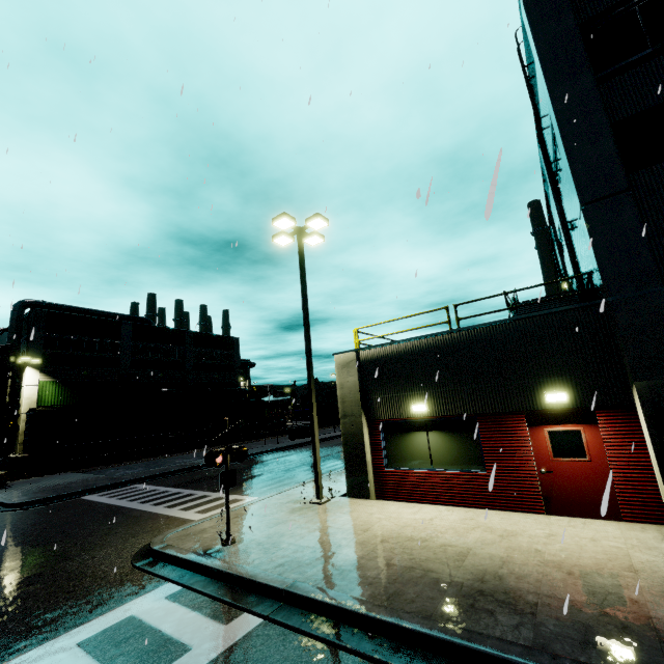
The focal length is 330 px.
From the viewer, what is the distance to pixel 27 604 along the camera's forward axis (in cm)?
662

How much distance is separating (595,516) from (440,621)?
5.68 metres

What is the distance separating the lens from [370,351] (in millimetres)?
11633

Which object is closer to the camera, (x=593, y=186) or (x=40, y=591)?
(x=40, y=591)

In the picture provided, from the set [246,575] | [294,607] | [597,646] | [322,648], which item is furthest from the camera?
[246,575]

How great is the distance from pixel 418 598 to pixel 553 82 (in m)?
12.7

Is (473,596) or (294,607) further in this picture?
(294,607)

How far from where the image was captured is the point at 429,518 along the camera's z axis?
8.59 meters

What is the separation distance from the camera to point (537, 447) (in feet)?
28.1

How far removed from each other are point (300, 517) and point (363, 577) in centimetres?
407

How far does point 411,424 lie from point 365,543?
404 cm

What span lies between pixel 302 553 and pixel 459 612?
3541 millimetres

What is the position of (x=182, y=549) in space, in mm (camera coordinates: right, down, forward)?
(-3593, 5209, 7957)

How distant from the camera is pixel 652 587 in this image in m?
4.91

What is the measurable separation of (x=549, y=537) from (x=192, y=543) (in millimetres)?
8210

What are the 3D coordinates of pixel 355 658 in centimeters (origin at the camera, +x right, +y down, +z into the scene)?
(31, 435, 443)

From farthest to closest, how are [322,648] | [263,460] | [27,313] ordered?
[27,313] > [263,460] > [322,648]

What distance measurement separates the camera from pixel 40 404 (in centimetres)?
3145

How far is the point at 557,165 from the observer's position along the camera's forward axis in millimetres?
14430

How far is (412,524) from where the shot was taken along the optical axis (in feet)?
27.1

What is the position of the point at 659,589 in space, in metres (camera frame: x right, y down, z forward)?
(4.78, 3.76, 4.85)

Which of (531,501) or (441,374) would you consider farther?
(441,374)

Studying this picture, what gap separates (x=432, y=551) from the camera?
6.71 meters
